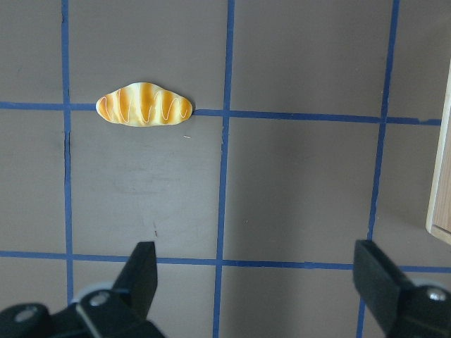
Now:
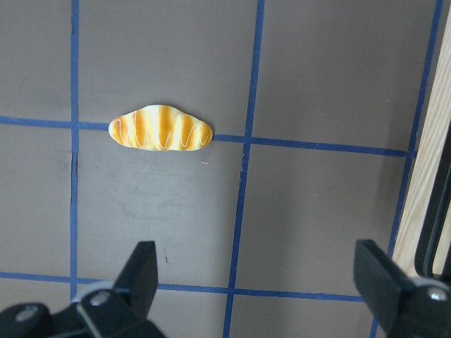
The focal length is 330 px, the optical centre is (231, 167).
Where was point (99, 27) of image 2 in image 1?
[86, 16]
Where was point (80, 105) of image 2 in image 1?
[71, 88]
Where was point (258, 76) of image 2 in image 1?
[233, 53]
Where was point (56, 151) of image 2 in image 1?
[50, 132]
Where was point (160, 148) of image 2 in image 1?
[143, 122]
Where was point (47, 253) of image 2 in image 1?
[44, 231]
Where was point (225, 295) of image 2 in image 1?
[214, 267]
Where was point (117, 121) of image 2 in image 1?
[103, 98]
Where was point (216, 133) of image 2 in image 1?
[197, 108]
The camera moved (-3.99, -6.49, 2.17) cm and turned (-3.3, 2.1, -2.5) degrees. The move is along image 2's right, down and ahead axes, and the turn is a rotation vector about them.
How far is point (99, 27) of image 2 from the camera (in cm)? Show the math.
Match in image 1: (86, 16)
Lens distortion: small
Without the rotation = (86, 16) rotated by (3.3, -2.1, 2.5) degrees = (74, -17)
Parallax in y = -17 − 27 = -44 px
Pixels from centre = -17 − 167 = -184 px
Depth = (focal length × move down − pixels from centre × move ahead) ÷ parallax = (330 × (-6.49) − (-184) × 2.17) ÷ (-44) = (-2141.7 − (-399.28)) ÷ (-44) = -1742.42 ÷ (-44) = 39.6 cm
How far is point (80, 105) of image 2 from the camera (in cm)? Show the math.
Match in image 1: (71, 88)
Lens distortion: small
Without the rotation = (71, 88) rotated by (3.3, -2.1, 2.5) degrees = (57, 58)
Parallax in y = 58 − 105 = -47 px
Pixels from centre = 58 − 167 = -109 px
Depth = (focal length × move down − pixels from centre × move ahead) ÷ parallax = (330 × (-6.49) − (-109) × 2.17) ÷ (-47) = (-2141.7 − (-236.53)) ÷ (-47) = -1905.17 ÷ (-47) = 40.5 cm
